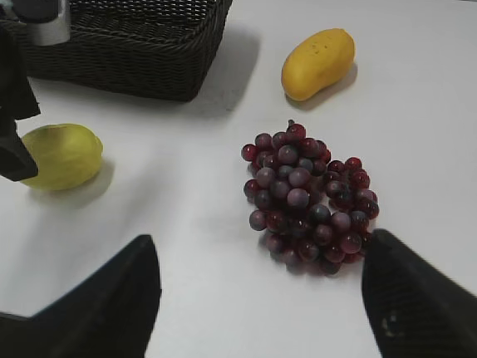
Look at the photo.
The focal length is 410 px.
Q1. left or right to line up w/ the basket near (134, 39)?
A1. Left.

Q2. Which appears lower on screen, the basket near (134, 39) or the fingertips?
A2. In the image, the fingertips appear lower than the basket near (134, 39).

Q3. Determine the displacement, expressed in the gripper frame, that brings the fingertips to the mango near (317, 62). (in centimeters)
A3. 6.2 centimeters right, 1.0 centimeters up and 33.1 centimeters forward, relative to the hand.

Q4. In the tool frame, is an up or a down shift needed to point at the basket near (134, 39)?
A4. In the tool frame, pointing straight at the basket near (134, 39) requires the gripper to move up.

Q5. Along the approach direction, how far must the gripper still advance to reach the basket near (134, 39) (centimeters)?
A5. Roughly 30.9 centimeters.

